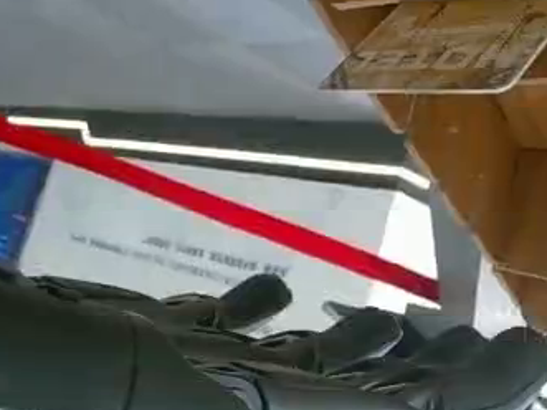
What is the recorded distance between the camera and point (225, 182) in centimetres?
402.6

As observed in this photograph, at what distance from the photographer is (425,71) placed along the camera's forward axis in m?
0.150

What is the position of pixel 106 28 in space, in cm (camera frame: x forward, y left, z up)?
(315.6, 71.0, 76.3)

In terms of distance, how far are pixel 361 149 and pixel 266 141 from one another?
59.8cm

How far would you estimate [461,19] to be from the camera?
0.162 meters

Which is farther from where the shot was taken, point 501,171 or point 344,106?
point 344,106

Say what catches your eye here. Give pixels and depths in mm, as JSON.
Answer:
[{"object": "printed card", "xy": [466, 38], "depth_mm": 152}]

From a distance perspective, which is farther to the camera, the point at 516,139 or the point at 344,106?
the point at 344,106

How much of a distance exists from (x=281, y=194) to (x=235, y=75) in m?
0.751

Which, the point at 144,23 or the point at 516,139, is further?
the point at 144,23

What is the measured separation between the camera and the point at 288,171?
374.2 centimetres

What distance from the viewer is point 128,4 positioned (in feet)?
9.142

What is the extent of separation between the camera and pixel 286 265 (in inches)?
139.80

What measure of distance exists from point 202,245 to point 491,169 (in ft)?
11.953

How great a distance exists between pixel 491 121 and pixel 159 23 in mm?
2784

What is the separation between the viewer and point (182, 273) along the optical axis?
3.940 metres

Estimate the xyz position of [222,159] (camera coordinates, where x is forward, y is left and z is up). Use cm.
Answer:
(403.5, 27.2, 25.7)

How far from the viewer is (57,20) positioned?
10.540 feet
